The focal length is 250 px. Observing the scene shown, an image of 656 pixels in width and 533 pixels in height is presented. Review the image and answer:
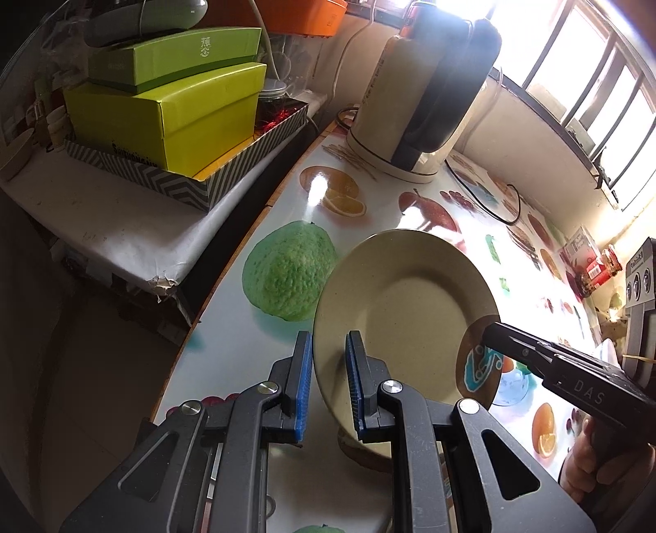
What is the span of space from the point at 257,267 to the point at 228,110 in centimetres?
16.7

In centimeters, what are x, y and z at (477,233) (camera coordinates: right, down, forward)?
(20.5, -5.6, 29.4)

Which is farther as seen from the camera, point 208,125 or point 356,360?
point 208,125

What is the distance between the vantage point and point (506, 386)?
18.7cm

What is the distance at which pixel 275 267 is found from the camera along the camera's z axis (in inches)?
7.50

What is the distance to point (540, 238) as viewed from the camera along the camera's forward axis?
1.262 feet

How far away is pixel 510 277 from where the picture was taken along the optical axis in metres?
0.271

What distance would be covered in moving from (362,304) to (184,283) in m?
0.150

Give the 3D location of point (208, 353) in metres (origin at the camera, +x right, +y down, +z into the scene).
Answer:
(-0.077, 0.052, 0.147)

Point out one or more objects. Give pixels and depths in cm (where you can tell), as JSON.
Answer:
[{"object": "fruit-print tablecloth", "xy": [286, 204], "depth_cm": 22.6}, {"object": "kettle", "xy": [426, 102]}]

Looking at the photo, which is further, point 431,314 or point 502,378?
point 502,378

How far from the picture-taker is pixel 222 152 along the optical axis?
239 mm

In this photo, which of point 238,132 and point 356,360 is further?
point 238,132

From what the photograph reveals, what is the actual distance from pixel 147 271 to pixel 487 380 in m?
0.263

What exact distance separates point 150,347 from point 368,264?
753 millimetres

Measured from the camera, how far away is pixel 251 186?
0.835 ft

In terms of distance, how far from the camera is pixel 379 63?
8.83 inches

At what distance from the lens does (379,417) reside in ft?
0.226
